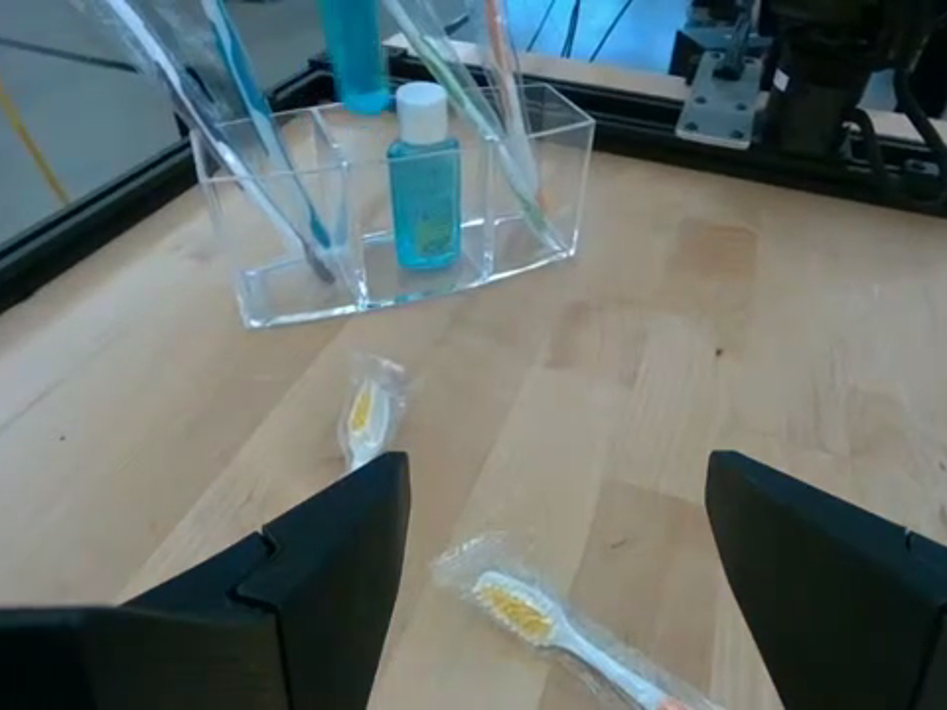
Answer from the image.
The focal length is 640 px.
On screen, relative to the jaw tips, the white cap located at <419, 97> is higher.
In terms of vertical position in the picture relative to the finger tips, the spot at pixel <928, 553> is further down.
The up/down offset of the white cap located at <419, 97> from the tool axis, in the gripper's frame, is 6.9 centimetres up.
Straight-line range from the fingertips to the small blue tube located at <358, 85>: 20.5 centimetres.
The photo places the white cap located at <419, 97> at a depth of 28.3 centimetres.
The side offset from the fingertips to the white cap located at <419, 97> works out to 4.5 centimetres to the left.
